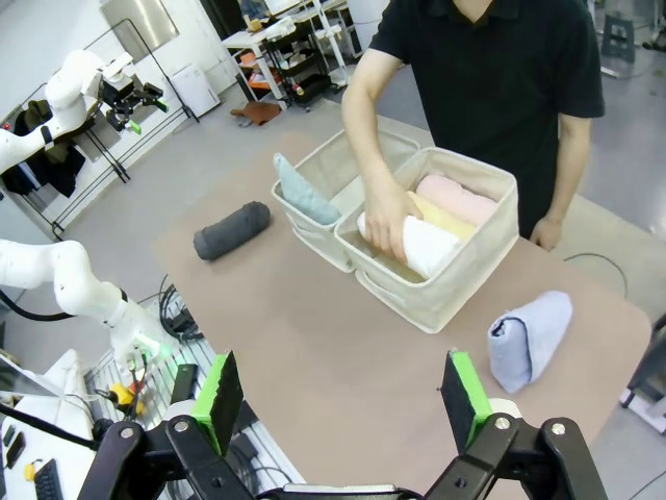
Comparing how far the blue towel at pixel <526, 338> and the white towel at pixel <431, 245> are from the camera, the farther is the white towel.
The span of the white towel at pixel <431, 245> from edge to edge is 0.086 m.
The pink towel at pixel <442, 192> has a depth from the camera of 0.715 m.
